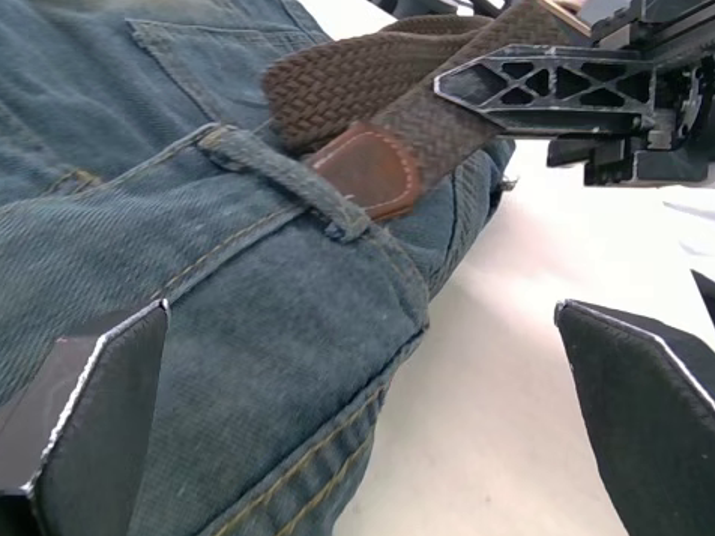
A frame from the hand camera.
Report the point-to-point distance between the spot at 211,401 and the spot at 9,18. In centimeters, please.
Straight line: 17.2 centimeters.

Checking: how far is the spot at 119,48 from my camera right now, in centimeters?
It's roughly 23.1 centimeters from the lens.

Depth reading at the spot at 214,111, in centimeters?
Around 23.6 centimeters.

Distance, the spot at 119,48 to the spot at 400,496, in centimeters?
Close to 19.8 centimeters.

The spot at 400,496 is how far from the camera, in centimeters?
It's about 14.9 centimeters away.

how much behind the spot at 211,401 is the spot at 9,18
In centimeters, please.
The gap is 8.1 centimeters.

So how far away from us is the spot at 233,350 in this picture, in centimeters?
Around 13.6 centimeters.

